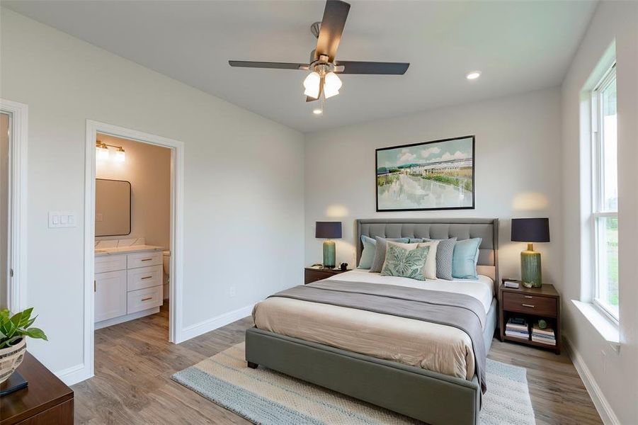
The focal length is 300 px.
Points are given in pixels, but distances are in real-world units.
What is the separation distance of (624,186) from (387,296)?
165cm

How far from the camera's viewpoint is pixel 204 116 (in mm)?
3564

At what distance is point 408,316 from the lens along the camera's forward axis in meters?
2.09

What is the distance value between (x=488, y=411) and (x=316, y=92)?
2.51m

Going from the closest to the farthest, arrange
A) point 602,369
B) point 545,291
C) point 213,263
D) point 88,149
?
point 602,369 → point 88,149 → point 545,291 → point 213,263

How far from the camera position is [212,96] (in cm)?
364

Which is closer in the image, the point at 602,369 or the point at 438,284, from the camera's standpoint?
the point at 602,369

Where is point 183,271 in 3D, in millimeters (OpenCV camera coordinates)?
(-1465, 641, 3301)

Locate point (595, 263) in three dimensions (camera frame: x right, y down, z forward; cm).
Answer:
(222, 41, 245)

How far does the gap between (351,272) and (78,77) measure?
328 cm

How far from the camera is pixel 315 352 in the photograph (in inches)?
89.4

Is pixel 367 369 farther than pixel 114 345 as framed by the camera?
No

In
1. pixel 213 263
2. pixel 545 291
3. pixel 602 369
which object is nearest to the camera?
pixel 602 369

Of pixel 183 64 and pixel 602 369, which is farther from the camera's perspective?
pixel 183 64

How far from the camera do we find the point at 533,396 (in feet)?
7.39

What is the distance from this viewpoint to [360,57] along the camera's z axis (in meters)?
2.75

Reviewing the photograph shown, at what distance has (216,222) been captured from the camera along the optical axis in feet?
12.1

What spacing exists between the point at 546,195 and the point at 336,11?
121 inches

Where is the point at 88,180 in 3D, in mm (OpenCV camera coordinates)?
(-1939, -265, 2559)

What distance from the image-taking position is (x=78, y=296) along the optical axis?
8.20 ft

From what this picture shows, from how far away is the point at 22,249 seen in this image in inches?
85.9

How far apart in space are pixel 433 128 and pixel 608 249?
236cm

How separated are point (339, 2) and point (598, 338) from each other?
8.91 ft
